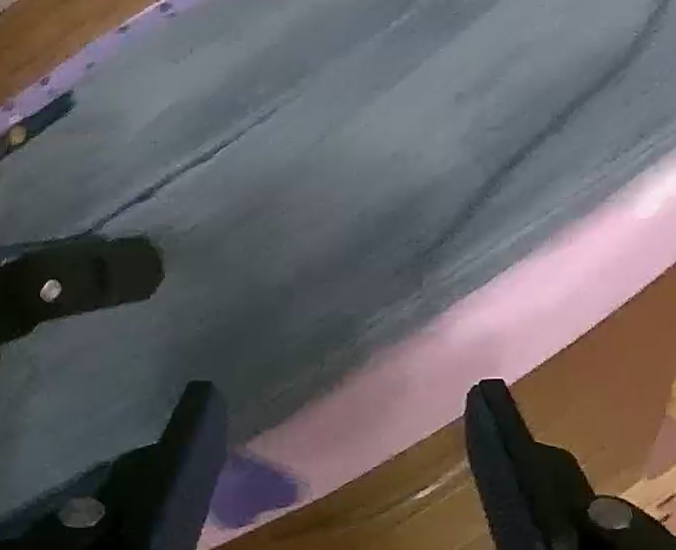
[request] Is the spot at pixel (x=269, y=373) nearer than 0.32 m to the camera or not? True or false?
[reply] True.
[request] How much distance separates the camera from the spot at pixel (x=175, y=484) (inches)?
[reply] It's roughly 3.7 in from the lens.
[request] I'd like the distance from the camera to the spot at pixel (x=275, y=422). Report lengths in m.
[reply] It's about 0.216 m away.
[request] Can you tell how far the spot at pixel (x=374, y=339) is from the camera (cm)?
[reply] Approximately 21.8 cm.
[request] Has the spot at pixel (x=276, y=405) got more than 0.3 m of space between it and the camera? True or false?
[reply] False.
